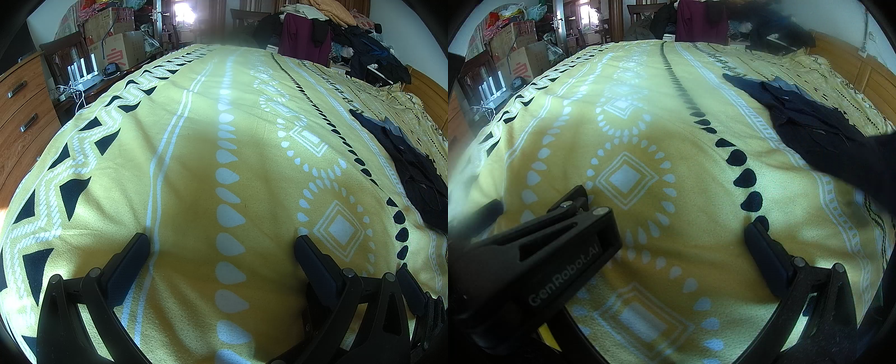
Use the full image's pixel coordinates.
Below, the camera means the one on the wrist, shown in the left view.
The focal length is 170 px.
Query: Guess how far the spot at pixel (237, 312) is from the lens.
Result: About 7.2 centimeters from the camera.
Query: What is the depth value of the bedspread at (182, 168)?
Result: 13.0 centimeters, roughly.
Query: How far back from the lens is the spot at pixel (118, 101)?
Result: Depth: 21.0 centimeters.
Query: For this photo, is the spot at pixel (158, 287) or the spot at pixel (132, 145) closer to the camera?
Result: It looks like the spot at pixel (158, 287) is nearer.
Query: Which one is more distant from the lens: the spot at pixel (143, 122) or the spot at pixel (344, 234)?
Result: The spot at pixel (143, 122) lies farther out.
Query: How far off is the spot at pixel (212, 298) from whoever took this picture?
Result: The spot at pixel (212, 298) sits about 7.7 centimeters away.
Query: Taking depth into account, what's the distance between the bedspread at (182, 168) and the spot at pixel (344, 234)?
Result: Around 13.6 centimeters, point to point.
